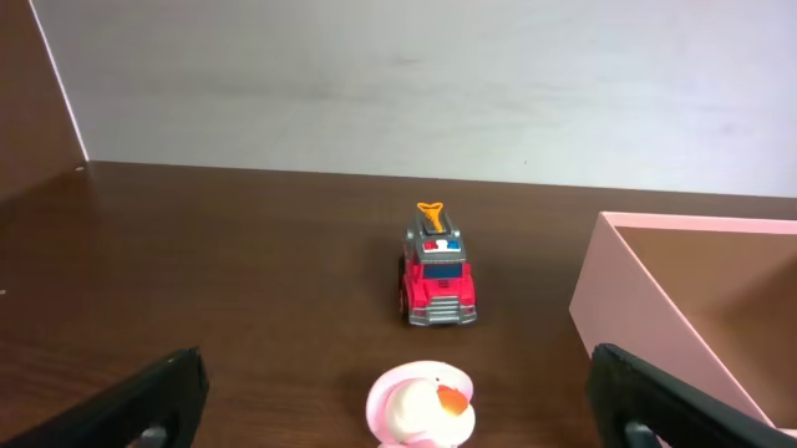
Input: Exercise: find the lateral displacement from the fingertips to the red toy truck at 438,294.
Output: Right by 3.3 cm
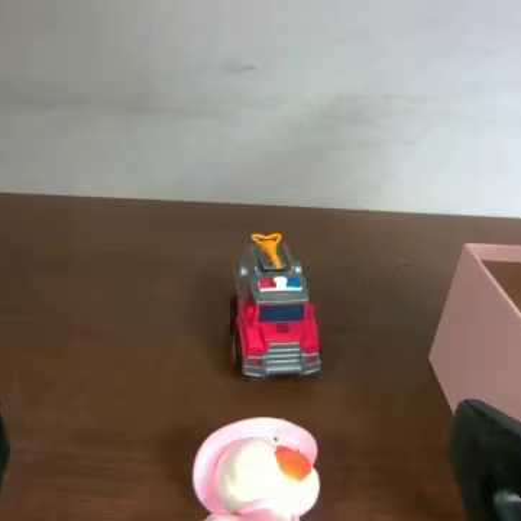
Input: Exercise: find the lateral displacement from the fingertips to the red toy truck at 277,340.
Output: Right by 3.3 cm
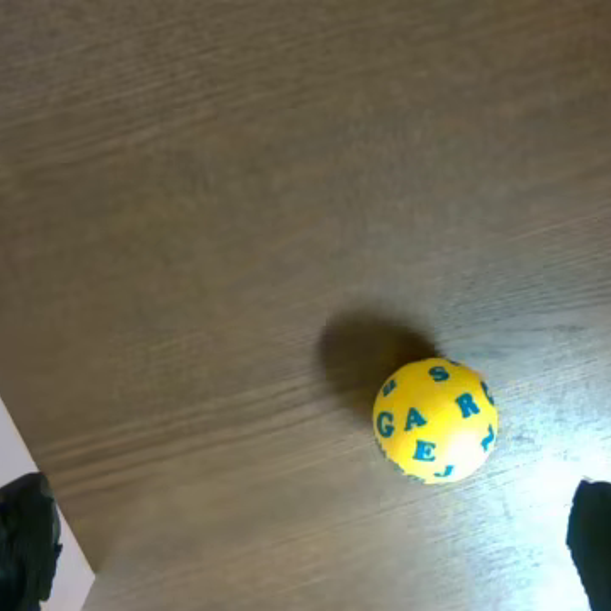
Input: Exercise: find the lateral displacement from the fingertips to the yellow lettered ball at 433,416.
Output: Right by 5.3 cm
